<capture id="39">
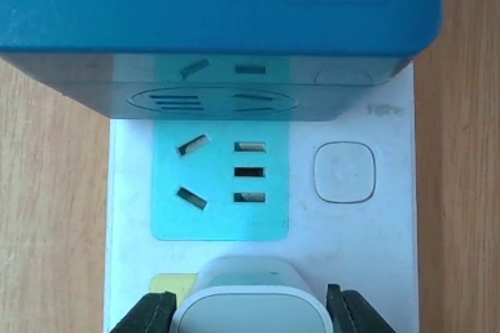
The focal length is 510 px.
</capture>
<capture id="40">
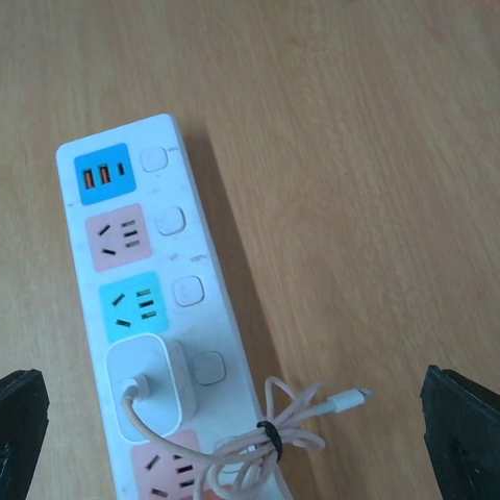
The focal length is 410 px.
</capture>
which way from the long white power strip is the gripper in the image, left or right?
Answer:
right
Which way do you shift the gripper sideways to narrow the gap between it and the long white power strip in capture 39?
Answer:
right
